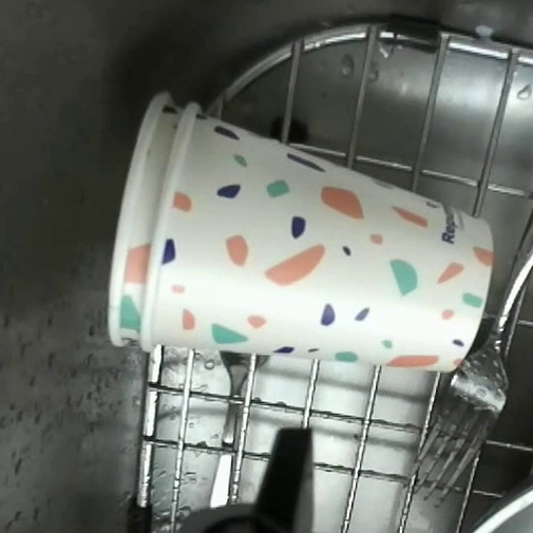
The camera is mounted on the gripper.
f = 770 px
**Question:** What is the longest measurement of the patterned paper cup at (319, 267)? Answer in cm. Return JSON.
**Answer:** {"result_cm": 11.1}

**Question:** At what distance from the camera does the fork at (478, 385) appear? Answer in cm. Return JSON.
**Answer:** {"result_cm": 34.1}

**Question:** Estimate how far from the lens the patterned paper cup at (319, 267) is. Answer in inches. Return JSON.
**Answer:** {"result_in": 9.7}

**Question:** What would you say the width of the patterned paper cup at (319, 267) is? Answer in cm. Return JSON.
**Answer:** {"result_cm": 6.5}

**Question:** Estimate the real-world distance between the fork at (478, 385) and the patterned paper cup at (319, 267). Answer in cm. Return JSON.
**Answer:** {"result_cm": 12.0}

